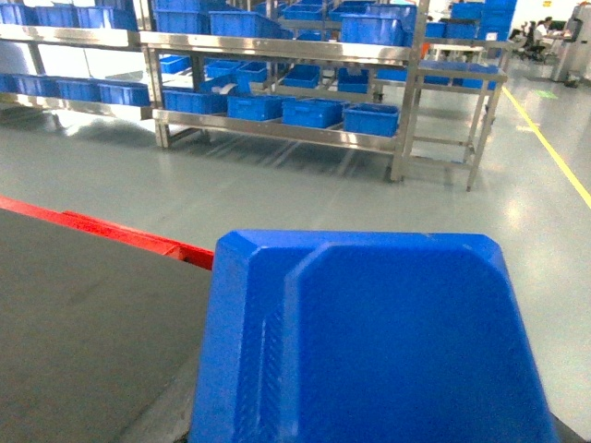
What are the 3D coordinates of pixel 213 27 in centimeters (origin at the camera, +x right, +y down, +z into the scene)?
(-59.9, -137.9, 249.8)

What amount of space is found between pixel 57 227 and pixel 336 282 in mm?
595

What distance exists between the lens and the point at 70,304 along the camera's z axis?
1.338 feet

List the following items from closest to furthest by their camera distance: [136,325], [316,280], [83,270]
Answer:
[316,280]
[136,325]
[83,270]

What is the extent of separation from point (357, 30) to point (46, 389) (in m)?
2.42

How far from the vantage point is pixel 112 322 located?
0.39 meters

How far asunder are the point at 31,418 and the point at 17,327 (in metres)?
0.12

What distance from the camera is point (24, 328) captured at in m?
0.38

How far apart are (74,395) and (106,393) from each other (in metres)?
0.03

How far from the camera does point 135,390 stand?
32.2cm

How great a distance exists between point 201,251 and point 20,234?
0.850ft

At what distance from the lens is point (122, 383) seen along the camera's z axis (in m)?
0.33

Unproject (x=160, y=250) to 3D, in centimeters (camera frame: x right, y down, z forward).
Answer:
(-19.3, 2.6, 50.5)

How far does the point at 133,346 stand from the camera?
0.36 meters

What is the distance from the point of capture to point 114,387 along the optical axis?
32.2 centimetres

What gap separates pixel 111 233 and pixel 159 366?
274mm

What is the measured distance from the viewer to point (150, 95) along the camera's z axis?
9.669 ft

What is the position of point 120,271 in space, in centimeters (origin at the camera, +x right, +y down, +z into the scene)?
(-22.4, 5.0, 45.9)

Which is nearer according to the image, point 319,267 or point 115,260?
point 319,267

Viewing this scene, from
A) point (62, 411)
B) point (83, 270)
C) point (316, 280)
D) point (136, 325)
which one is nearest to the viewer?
point (316, 280)

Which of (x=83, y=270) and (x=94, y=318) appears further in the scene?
(x=83, y=270)

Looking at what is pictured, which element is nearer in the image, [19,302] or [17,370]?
[17,370]

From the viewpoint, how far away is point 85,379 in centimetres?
32.7
